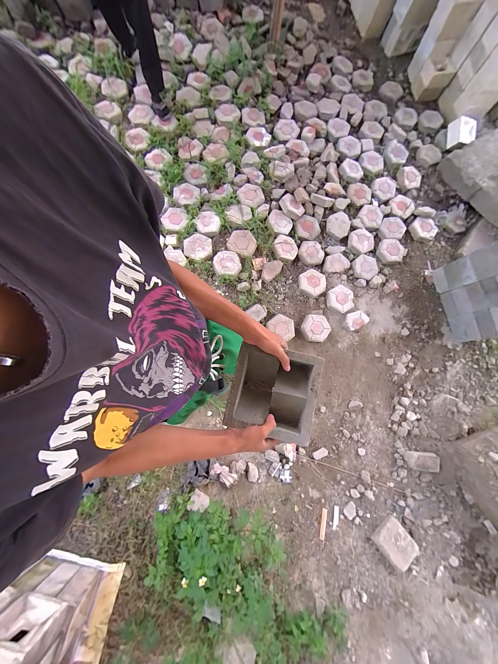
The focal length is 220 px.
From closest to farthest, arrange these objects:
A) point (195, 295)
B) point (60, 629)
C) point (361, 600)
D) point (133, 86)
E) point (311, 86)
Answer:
point (195, 295), point (60, 629), point (361, 600), point (133, 86), point (311, 86)

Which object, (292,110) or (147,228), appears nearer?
(147,228)

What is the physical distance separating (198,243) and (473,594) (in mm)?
2617

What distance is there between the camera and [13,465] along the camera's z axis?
0.167 meters

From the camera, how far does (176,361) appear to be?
343 millimetres

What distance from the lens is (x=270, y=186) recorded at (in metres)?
1.638

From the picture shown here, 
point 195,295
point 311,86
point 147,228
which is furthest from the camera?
point 311,86

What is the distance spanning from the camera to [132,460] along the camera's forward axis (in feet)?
1.213

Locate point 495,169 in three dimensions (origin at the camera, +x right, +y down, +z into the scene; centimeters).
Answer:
(186.0, -122.3, 162.6)

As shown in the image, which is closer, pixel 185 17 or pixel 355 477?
pixel 355 477

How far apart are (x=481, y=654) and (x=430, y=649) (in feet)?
0.760

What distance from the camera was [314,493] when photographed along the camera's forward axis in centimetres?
141.3

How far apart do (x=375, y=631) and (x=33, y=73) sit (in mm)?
2153

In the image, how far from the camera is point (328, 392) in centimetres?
158.0

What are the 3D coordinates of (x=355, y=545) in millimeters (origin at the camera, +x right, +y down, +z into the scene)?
(650, 1296, 1312)

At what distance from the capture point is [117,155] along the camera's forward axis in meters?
0.192

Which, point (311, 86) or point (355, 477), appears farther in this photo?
point (311, 86)

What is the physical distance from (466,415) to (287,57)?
3.008 meters

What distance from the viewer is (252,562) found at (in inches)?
45.39

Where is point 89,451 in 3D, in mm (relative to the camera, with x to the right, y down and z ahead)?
(-168, 126, 226)

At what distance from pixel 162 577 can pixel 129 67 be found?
3.183 meters

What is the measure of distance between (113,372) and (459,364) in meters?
2.225

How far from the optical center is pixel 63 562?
108.1 centimetres
